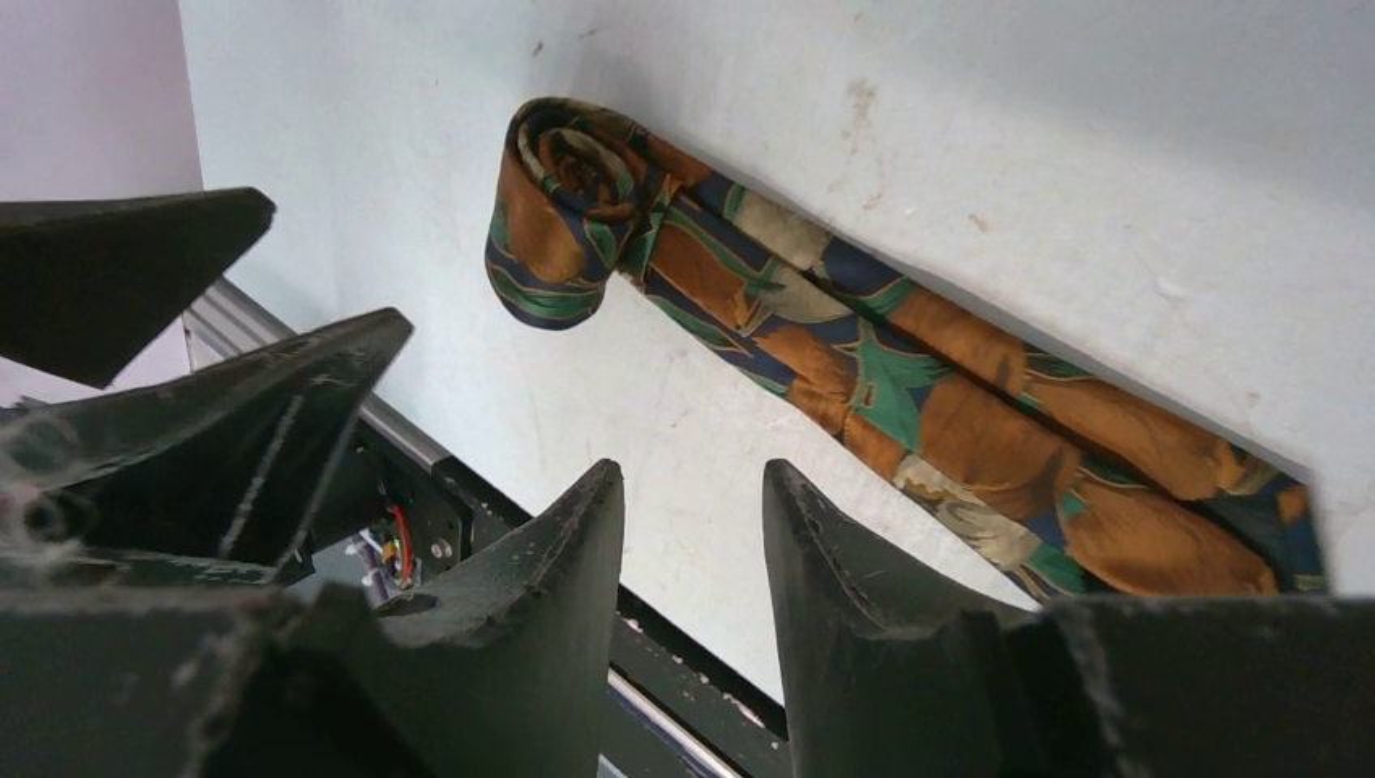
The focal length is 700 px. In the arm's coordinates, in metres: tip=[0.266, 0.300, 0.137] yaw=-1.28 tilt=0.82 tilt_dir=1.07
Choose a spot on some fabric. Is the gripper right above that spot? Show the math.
Fabric: at (1100, 495)
Going straight down, the gripper lands at: (896, 352)
Gap right in the picture ≈ 0.066 m
Gap up in the picture ≈ -0.034 m
Picture right, in the arm's axes = (cos(yaw), sin(yaw)) = (cos(-1.28), sin(-1.28)) = (0.287, -0.958)
Picture up, in the arm's axes = (-sin(yaw), cos(yaw)) = (0.958, 0.287)
Move = gap right × picture right + gap up × picture up = 0.066 × (0.287, -0.958) + (-0.034) × (0.958, 0.287) = (-0.014, -0.073) m
Goal = tip + move = (0.266, 0.300) + (-0.014, -0.073) = (0.252, 0.227) m
Length of the move = √((-0.014)² + (-0.073)²) = 0.074 m
Lined up (within 0.02 m)? 0.074 ≥ 0.02, so no
